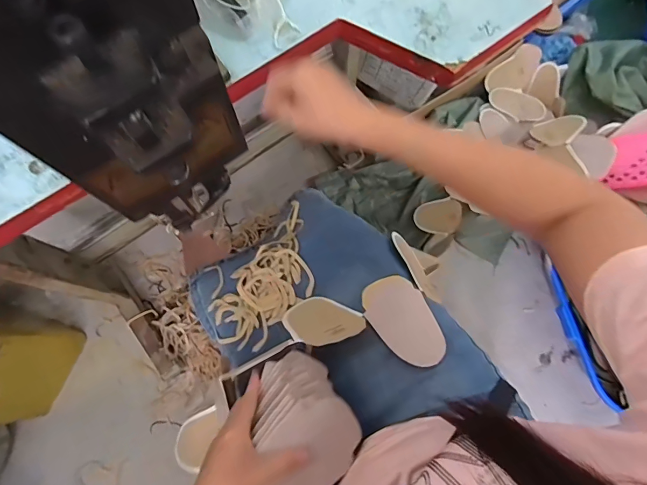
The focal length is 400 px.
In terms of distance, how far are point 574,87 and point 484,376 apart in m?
1.034

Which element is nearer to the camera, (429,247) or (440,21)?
(440,21)

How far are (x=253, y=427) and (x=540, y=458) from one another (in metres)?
0.282

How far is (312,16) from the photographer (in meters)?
0.507

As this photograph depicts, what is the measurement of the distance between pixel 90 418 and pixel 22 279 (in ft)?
1.724

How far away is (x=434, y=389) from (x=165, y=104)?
48.5cm

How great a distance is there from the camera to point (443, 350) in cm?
52.7

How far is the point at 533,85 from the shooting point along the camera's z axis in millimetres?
1143

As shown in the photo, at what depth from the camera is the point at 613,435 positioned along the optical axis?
0.221 m

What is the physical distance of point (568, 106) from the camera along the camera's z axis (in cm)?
117.8

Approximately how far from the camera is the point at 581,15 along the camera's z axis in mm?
1317

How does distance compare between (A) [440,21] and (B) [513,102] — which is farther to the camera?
(B) [513,102]

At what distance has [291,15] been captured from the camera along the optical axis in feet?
1.651

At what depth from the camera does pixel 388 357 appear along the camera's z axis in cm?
52.8

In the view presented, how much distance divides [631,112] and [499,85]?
1.165 feet

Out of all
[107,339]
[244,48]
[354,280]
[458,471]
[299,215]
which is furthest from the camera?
[107,339]

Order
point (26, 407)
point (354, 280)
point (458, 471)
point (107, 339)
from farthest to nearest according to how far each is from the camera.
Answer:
point (107, 339)
point (26, 407)
point (354, 280)
point (458, 471)

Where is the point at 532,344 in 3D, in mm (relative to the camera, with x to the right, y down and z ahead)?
(585, 285, 1107)

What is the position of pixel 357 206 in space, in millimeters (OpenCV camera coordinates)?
(99, -107, 1164)

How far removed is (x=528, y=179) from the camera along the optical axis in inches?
14.13

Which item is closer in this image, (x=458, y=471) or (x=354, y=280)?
(x=458, y=471)

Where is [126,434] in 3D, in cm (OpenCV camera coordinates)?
(-52.2, 50.9, 105.0)

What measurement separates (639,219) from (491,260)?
0.867 metres
